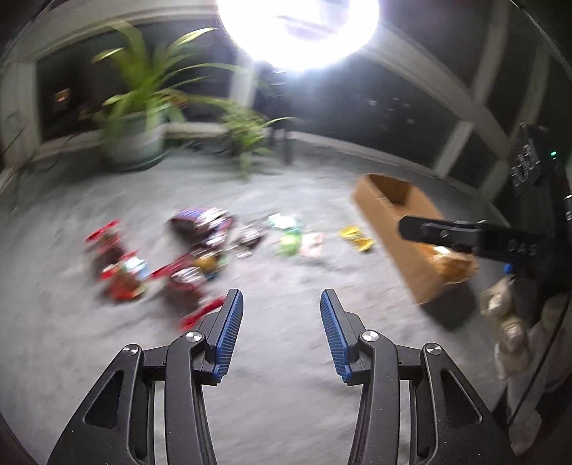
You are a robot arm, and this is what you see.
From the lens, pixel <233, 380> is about 6.6 inches away.
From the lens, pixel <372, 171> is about 22.4 inches away.
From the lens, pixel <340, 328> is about 3.2 inches away.
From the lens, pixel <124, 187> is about 11.8 inches away.
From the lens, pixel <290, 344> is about 8.1 inches away.
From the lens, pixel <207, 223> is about 9.7 inches away.
